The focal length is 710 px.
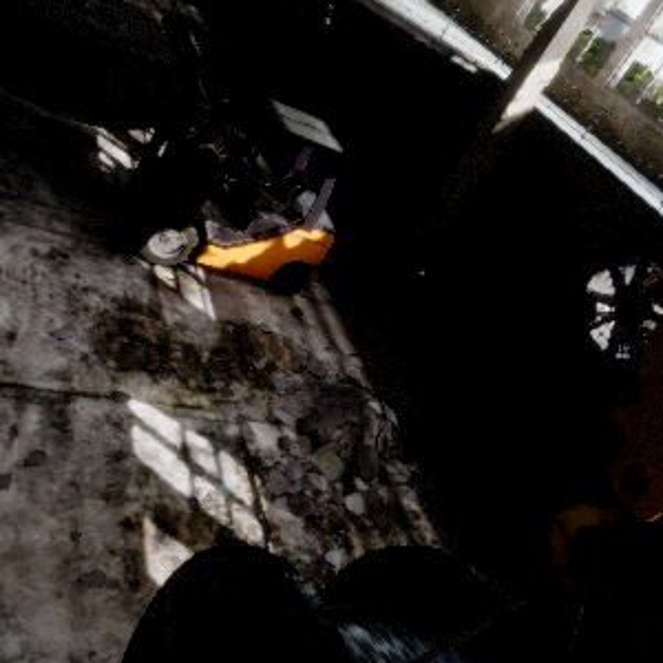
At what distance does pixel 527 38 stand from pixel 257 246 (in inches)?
397

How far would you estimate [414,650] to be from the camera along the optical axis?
268 cm

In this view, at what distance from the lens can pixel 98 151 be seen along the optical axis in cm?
1147

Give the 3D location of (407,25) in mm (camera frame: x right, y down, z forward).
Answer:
(1349, -5412, 11966)

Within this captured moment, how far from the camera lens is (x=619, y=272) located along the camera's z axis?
41.4 feet

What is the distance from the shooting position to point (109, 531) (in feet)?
21.0

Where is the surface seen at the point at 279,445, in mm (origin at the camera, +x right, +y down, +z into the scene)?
(-503, 1212, 8176)

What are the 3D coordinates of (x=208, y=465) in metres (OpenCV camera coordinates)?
(-1.14, 1.28, 7.48)

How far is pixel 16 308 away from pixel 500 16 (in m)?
14.1

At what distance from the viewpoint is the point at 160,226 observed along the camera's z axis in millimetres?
9431

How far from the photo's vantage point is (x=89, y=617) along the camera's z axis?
5.78 meters

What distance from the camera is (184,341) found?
28.9 feet

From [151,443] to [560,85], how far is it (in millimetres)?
11951

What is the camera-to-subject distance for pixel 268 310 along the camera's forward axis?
404 inches

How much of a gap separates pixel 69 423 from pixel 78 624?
196 centimetres

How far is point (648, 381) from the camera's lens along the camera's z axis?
1847 mm
